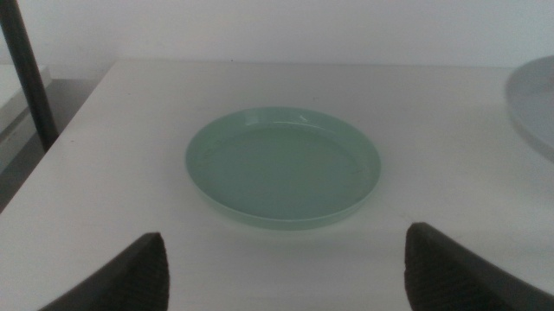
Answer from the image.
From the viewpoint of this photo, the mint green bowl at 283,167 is 380 mm away.
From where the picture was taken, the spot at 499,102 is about 521 mm away.
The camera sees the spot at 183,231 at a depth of 308 mm.
